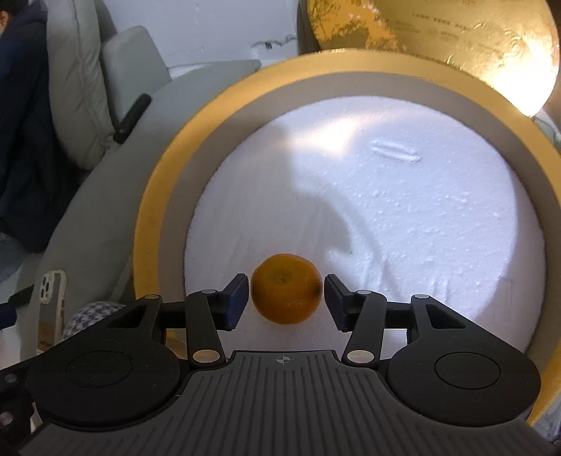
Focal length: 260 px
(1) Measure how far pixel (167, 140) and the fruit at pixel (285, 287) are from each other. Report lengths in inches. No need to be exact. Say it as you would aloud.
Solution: eleven inches
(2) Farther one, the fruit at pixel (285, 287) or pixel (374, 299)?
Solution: the fruit at pixel (285, 287)
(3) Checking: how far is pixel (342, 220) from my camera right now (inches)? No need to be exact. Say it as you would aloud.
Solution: nine inches
